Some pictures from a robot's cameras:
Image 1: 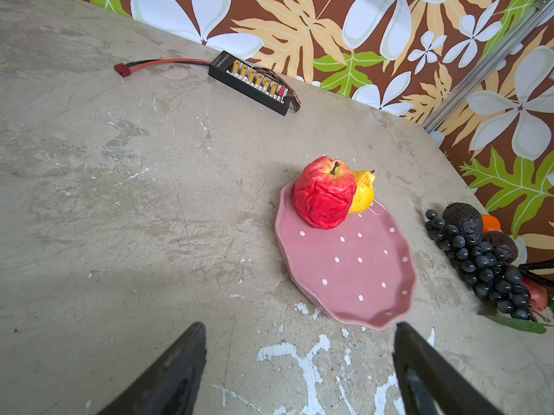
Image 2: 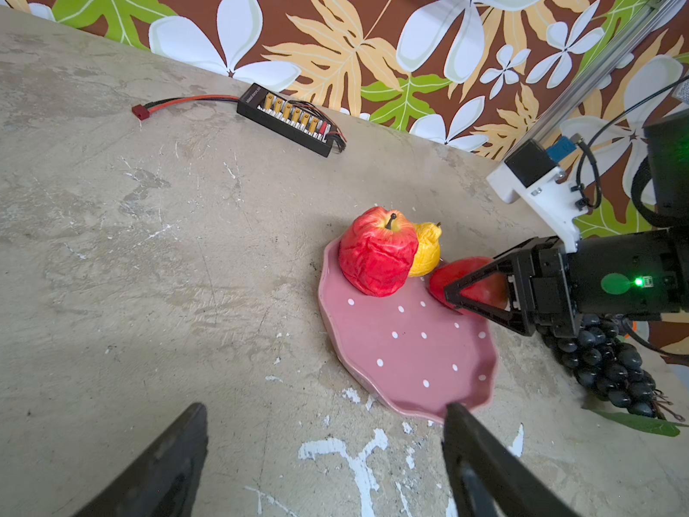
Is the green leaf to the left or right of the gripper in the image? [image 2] right
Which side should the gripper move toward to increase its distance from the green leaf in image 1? left
